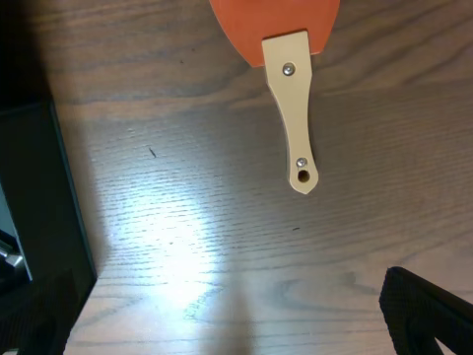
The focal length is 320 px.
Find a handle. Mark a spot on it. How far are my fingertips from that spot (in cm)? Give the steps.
Where the fingertips would meet: pixel (226, 293), depth ~ 9.5 cm
Handle: pixel (285, 48), depth ~ 23.2 cm
Forward = object depth - fingertip depth = 23.2 - 9.5 = 13.7 cm
Right of the fingertips ~ 4.3 cm
Down from the fingertips ~ -12.8 cm
Straight-line distance = sqrt(forward**2 + right**2 + down**2) = sqrt(13.7**2 + 4.3**2 + (-12.8)**2) = 19.2 cm
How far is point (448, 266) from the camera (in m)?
0.32
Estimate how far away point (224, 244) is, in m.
0.31
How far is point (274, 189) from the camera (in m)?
0.29
